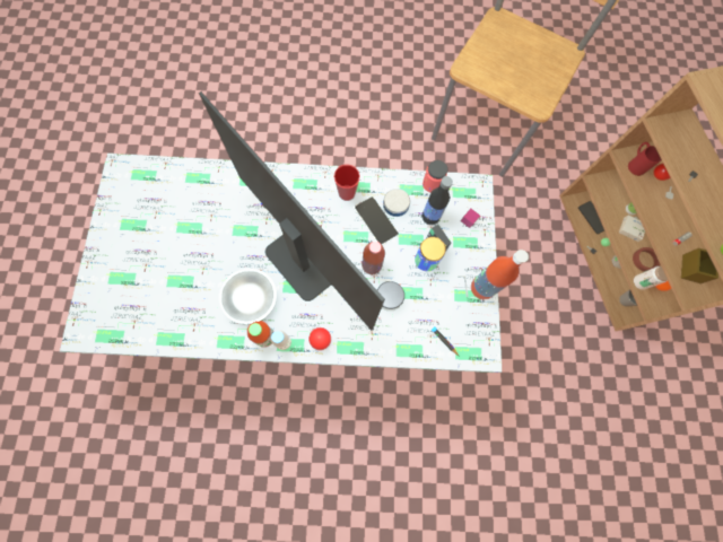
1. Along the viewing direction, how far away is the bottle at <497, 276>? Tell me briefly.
About 1.10 metres.
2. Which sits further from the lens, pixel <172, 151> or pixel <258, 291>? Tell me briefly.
Pixel <172, 151> is the farther one.
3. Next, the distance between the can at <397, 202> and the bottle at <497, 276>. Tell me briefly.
Just about 0.40 metres.
